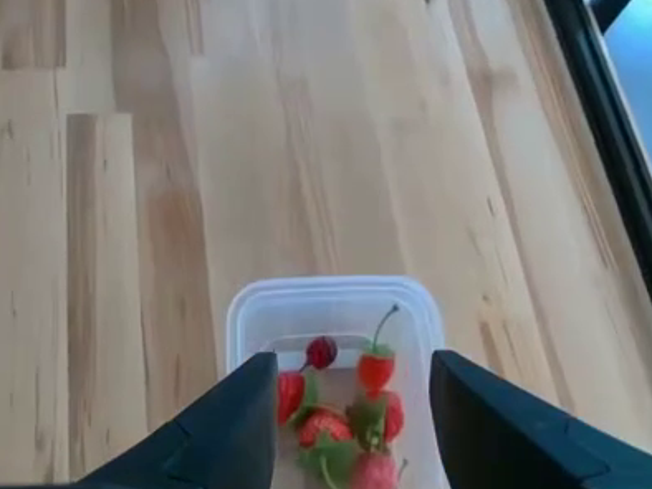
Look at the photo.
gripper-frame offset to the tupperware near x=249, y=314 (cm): left 5.0 / down 8.4 / forward 21.9
